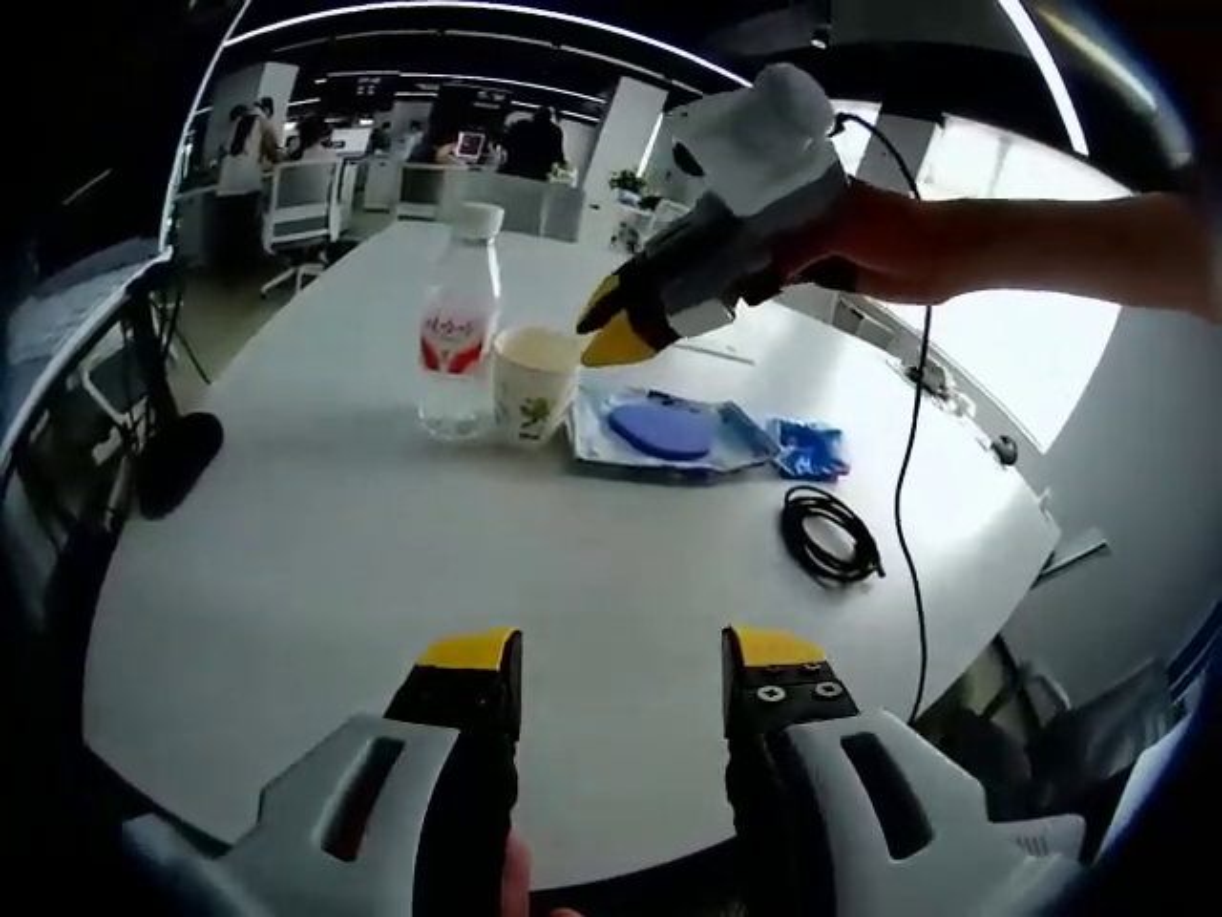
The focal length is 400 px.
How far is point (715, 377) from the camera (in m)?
0.54
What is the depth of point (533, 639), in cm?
19.8
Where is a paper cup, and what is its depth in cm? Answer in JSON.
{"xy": [537, 362], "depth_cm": 27.9}
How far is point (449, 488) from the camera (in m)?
0.26
